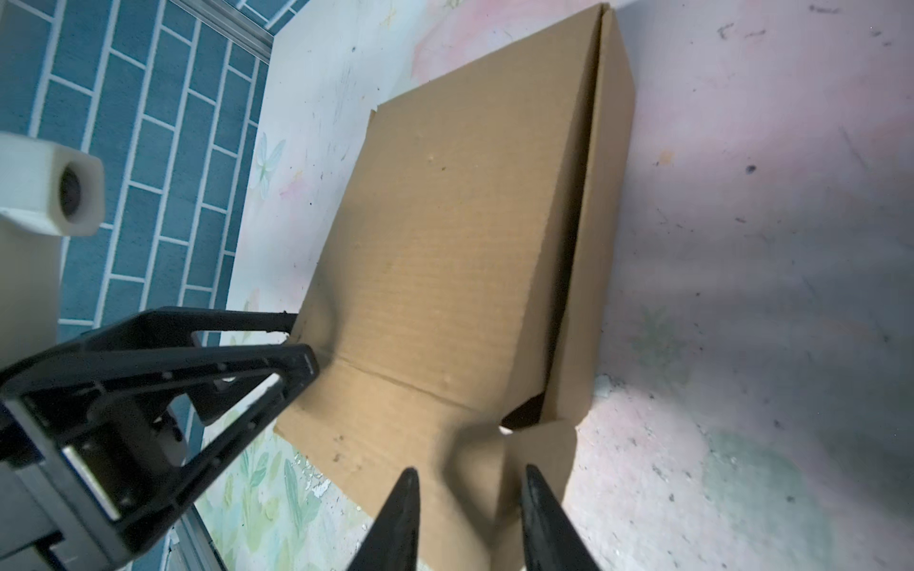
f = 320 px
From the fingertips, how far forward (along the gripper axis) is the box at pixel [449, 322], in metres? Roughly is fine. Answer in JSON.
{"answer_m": 0.04}

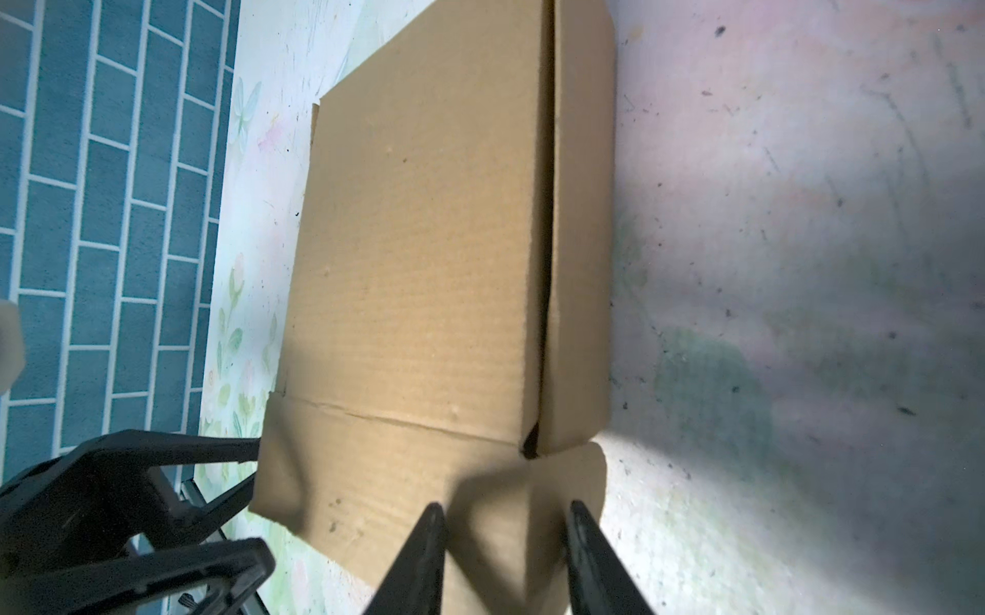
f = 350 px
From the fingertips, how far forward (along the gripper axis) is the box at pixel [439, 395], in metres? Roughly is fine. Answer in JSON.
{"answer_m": 0.02}

